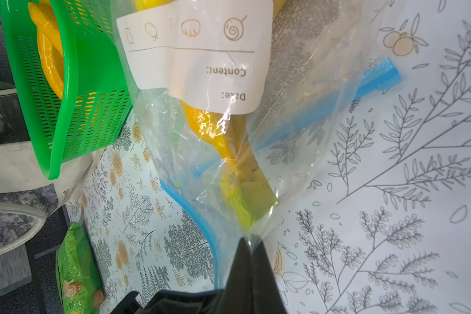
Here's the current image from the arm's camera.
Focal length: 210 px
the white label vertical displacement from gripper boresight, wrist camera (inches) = 3 up
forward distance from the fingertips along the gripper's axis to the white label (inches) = 2
